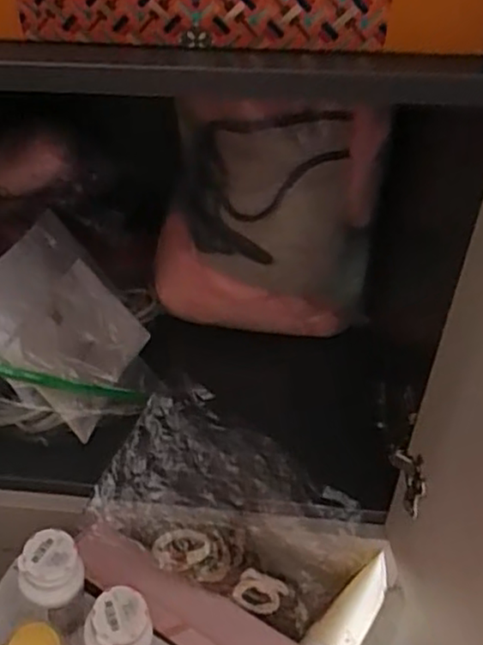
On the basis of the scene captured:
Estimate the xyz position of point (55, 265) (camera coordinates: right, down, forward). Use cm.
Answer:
(-20.7, -6.3, 71.3)

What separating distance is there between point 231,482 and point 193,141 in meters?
0.38

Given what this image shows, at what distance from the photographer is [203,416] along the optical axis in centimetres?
62.5

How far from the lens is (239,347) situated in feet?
2.82

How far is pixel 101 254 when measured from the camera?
826 millimetres

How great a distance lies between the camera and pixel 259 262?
726 mm

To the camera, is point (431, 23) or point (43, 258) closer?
point (431, 23)

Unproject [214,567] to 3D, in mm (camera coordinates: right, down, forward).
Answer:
(-25, 222, 589)

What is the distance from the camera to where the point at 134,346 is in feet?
2.44

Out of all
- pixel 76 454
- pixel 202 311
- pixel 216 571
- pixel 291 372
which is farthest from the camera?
pixel 291 372

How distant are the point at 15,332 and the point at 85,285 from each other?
118 mm

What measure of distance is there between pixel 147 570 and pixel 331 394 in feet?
1.27

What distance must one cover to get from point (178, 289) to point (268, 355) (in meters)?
0.16

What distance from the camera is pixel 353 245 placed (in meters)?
0.72

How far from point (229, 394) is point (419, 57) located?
1.820 feet

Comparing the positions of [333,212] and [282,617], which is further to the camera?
[333,212]

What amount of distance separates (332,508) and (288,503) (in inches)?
1.67

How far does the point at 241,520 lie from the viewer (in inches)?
24.66

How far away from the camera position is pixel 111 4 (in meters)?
0.39

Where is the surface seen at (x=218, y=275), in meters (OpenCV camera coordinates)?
(-0.027, -0.054, 0.749)

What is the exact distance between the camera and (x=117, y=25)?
393 millimetres

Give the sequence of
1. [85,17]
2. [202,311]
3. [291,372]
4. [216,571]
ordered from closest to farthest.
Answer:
[85,17]
[216,571]
[202,311]
[291,372]

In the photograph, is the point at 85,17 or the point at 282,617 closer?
the point at 85,17
